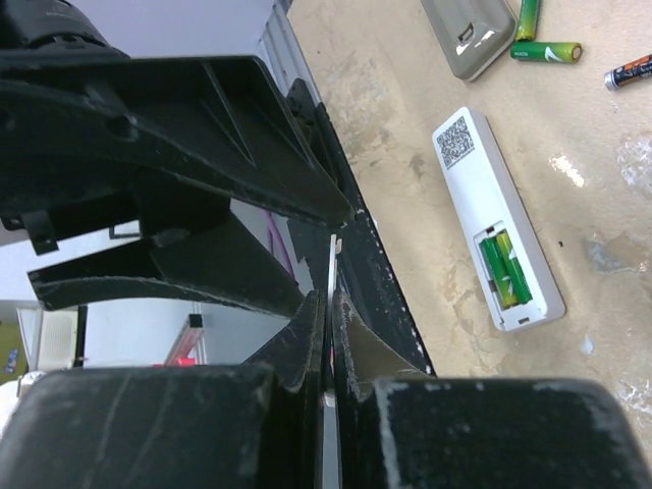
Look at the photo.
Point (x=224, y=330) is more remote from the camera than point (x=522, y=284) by 0.45 m.
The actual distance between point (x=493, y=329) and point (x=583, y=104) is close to 0.14 m.
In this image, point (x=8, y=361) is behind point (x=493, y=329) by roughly 1.62 m.
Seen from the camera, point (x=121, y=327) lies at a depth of 2.17 m.
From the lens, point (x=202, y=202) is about 0.21 m away.
